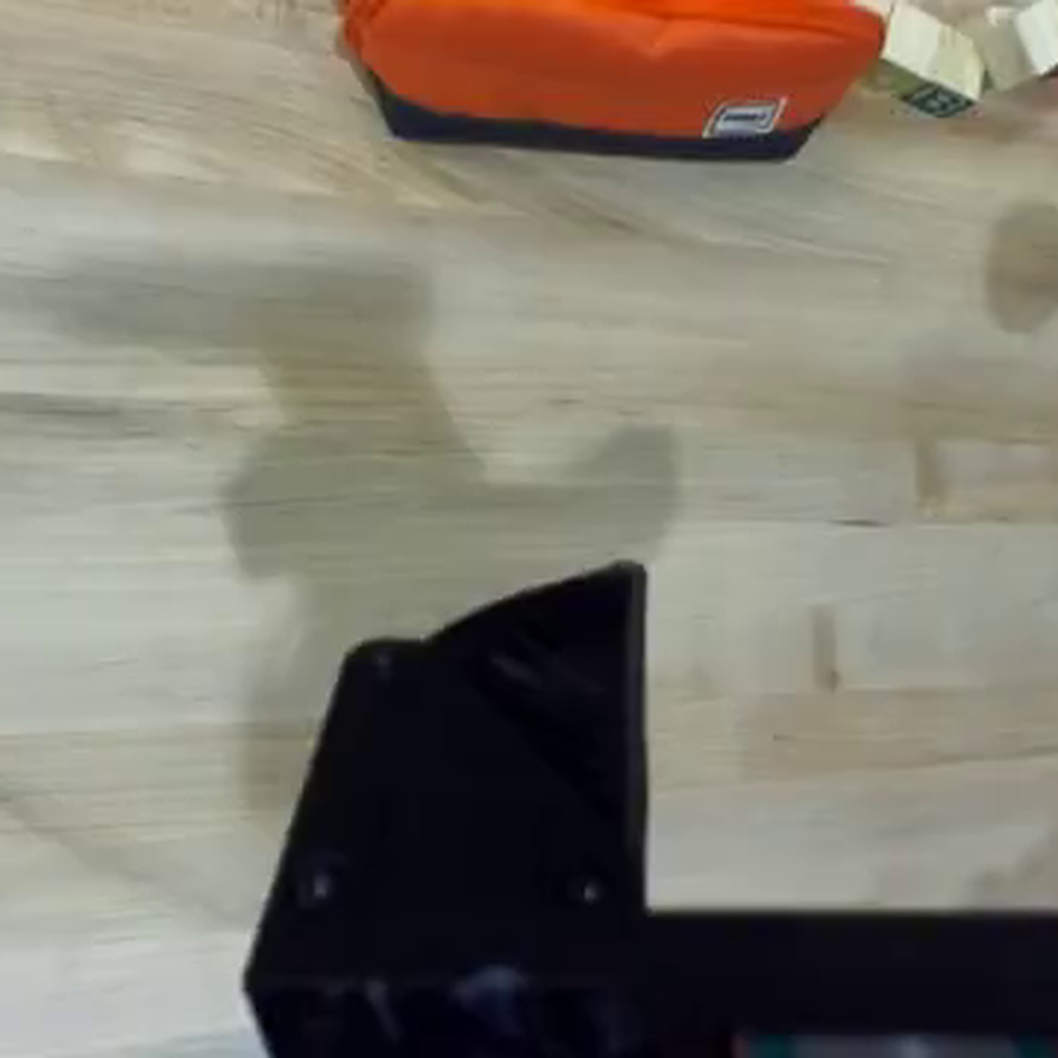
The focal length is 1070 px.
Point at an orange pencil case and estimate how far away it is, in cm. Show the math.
Position in the image: (677, 77)
Opposite edges: (371, 79), (856, 79)
Size in pixels = 856 - 371 = 485 px
Physical size ≈ 21.2 cm
Distance = focal length · physical size / size in pixels = 1070 · 21.2 / 485 = 46.8 cm
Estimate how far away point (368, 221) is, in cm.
47.2
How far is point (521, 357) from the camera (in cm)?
50.1
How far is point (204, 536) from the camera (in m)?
0.455
